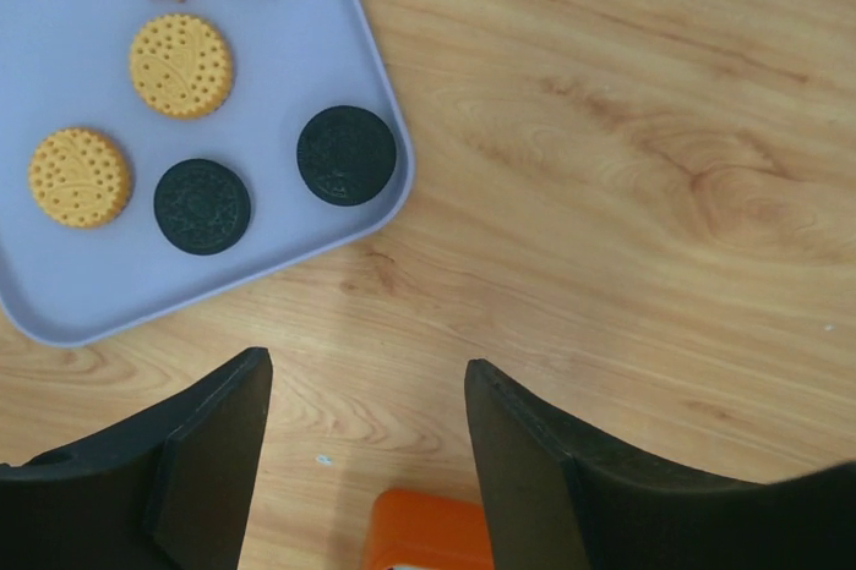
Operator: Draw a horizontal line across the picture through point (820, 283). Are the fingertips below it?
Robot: Yep.
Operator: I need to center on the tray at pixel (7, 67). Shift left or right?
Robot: Easy: left.
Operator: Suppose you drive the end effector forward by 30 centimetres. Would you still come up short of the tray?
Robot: nope
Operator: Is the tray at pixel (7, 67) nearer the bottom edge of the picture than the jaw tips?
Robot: Nope.
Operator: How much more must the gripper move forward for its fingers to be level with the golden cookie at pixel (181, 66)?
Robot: Around 15.7 centimetres forward.
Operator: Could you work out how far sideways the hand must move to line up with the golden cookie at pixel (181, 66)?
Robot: 8.8 centimetres to the left to line up with the golden cookie at pixel (181, 66).
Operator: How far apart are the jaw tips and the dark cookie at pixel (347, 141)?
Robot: About 13.5 centimetres.
